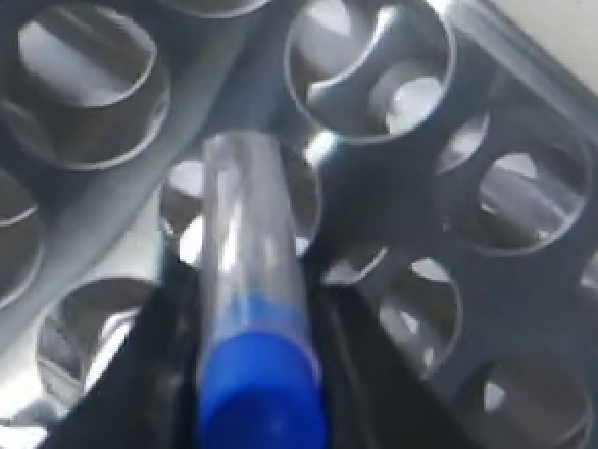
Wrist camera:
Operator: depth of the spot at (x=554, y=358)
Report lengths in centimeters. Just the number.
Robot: 15.0
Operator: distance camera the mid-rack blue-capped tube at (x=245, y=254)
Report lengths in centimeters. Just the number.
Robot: 11.6
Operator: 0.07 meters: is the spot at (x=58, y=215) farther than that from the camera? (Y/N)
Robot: Y
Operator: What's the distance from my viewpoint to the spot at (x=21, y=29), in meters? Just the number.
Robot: 0.122
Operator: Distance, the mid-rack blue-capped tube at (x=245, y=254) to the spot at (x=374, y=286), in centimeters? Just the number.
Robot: 3.2
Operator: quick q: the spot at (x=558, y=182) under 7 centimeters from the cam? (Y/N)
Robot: N
